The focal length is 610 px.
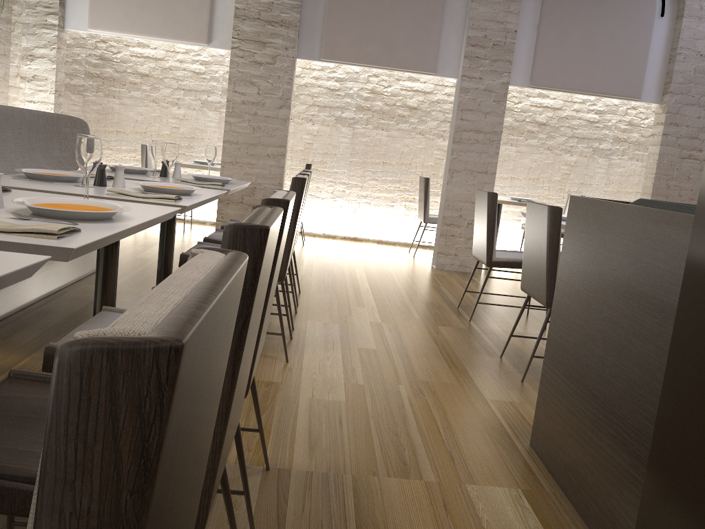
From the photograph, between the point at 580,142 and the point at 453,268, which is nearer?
the point at 453,268

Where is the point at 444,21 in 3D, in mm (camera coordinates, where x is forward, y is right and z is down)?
(6061, 913, -2164)

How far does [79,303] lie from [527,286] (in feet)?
8.42

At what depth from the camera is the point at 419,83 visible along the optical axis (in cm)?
747

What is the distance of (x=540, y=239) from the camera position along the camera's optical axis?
3123mm

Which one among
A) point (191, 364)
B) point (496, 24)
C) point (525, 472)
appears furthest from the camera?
point (496, 24)

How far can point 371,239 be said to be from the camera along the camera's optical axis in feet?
25.3

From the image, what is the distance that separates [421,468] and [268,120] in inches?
176

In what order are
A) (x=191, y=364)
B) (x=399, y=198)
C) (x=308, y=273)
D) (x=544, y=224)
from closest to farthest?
1. (x=191, y=364)
2. (x=544, y=224)
3. (x=308, y=273)
4. (x=399, y=198)

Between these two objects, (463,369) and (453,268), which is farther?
(453,268)

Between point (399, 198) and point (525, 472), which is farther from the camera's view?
point (399, 198)

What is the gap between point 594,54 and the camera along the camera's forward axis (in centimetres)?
613

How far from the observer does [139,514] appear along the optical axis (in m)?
0.37

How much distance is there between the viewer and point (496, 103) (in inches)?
239

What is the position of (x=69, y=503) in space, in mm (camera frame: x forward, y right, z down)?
(356, -165, 154)

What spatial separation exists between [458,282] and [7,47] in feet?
15.0

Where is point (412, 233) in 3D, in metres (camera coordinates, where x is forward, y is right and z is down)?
(7.72, 0.75, -0.07)

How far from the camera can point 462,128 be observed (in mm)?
6086

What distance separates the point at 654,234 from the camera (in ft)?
5.46

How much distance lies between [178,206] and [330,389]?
1033mm

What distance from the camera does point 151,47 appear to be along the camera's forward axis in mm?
7267

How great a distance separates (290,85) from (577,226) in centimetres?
429

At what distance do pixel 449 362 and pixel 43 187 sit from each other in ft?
7.03
